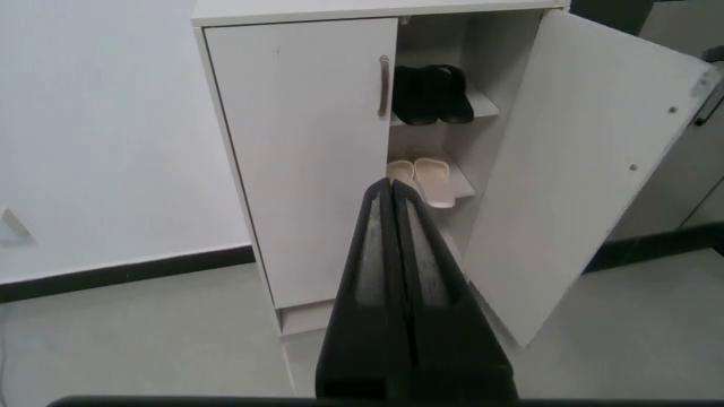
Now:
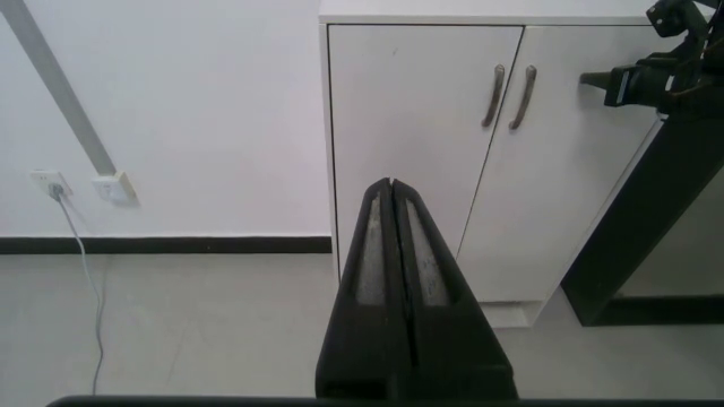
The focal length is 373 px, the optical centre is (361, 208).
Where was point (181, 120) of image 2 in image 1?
[70, 142]
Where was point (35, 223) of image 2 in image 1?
out of view
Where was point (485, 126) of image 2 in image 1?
[381, 115]
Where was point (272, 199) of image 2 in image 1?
[189, 215]
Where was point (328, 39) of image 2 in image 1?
[206, 43]
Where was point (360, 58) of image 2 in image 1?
[243, 60]
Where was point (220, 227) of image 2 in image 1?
[136, 253]
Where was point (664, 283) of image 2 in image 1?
hidden
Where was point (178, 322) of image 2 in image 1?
[100, 362]
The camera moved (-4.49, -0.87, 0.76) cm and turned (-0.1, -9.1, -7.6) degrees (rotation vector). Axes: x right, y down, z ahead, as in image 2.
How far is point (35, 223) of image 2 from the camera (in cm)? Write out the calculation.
Match in image 1: out of view, so can't triangulate
Depth: about 106.5 cm
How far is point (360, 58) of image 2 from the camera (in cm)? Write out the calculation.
Match in image 1: (243, 60)
Lens distortion: small
Without the rotation = (243, 60) rotated by (0.1, 9.1, 7.6) degrees = (325, 54)
Disparity in x = 325 - 360 = -35 px
Pixels from centre = 325 - 361 = -36 px
Depth = (focal length * move right - pixels from centre * move ahead) / disparity = (373 * (-4.49) - (-36) * 0.76) / (-35) = (-1674.77 - (-27.36)) / (-35) = -1647.41 / (-35) = 47.1 cm
